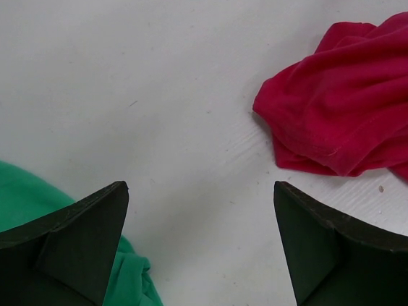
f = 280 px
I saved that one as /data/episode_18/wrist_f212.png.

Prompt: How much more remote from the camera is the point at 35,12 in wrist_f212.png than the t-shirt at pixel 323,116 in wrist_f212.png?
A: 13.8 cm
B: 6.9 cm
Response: A

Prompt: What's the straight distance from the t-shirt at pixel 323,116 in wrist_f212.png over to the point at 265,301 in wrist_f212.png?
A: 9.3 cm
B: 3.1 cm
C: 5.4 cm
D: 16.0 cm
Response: D

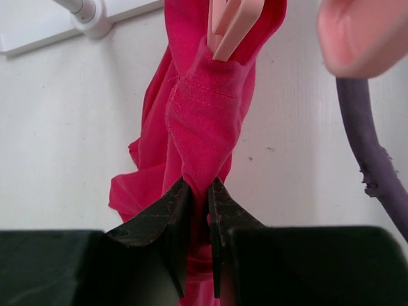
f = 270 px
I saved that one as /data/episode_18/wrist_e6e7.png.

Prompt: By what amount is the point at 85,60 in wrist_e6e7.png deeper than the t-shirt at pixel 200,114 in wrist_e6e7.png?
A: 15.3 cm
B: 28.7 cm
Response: B

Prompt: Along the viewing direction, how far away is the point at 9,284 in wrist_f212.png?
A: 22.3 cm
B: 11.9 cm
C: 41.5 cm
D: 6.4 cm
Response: D

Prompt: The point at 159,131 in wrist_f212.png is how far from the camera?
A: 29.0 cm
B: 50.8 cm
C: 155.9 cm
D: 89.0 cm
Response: A

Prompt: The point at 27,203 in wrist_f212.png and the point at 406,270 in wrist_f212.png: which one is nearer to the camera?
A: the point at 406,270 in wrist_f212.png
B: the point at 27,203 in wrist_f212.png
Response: A

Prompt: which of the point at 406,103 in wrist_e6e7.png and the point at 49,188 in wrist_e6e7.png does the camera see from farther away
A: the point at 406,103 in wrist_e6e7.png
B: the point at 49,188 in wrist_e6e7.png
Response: B

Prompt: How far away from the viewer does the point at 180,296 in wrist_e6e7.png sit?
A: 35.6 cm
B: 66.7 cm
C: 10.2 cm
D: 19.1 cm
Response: C

